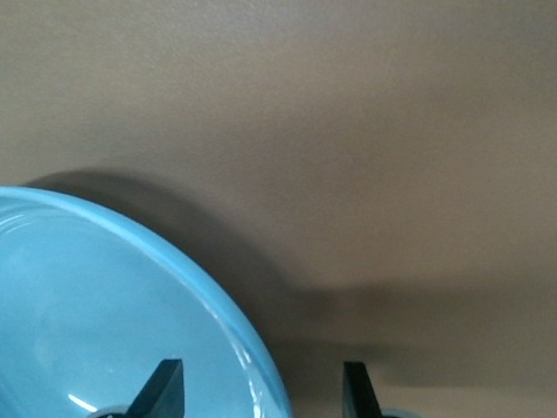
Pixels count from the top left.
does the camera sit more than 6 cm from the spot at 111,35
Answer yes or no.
Yes.
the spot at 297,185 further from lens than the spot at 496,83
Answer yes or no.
Yes.
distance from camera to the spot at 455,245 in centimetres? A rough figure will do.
Maybe 14 cm.
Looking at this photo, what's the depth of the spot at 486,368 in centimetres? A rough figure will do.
I'd say 15 cm.
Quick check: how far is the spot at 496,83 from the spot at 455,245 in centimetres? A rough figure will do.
~5 cm
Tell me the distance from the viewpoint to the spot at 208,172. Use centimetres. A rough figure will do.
The spot at 208,172 sits about 16 cm away.
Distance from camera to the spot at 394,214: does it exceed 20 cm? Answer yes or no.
No.
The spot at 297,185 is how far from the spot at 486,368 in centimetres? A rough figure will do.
My estimate is 9 cm.
